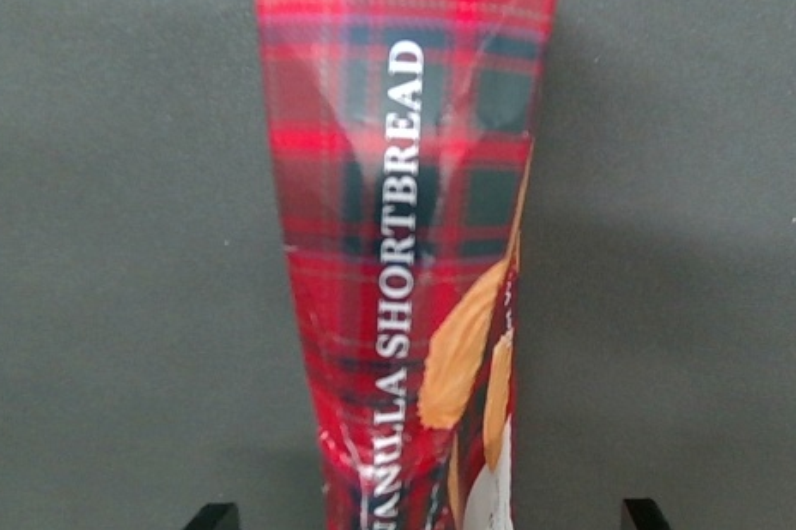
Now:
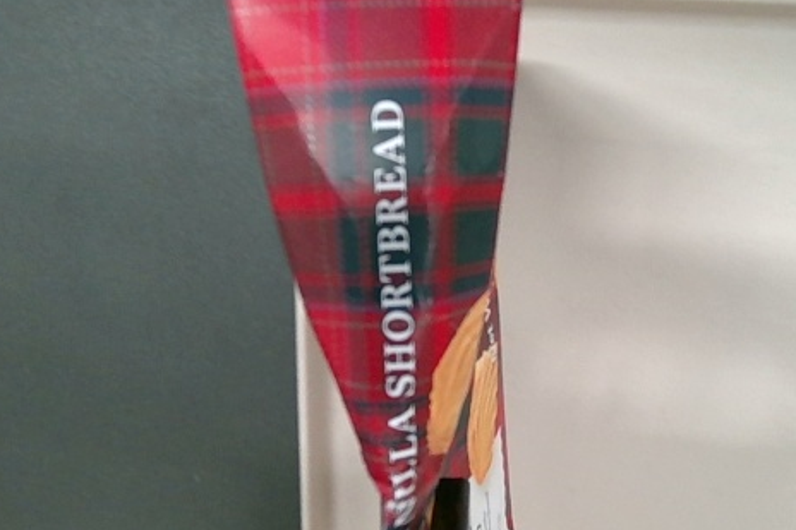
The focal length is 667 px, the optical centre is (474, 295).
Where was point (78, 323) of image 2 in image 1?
out of view
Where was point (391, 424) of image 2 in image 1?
moved
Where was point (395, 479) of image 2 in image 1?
moved
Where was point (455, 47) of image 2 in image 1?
moved
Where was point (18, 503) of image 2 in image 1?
[554, 259]
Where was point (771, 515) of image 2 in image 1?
out of view
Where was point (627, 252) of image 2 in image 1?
out of view
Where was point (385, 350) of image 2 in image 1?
moved
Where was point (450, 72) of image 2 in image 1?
moved
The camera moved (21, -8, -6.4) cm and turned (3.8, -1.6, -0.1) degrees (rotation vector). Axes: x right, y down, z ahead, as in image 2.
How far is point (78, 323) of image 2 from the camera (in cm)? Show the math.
In image 1: out of view, so can't triangulate
Depth: about 24.7 cm
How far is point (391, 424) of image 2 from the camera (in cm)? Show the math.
In image 1: it moved, so can't triangulate
Depth: about 9.1 cm
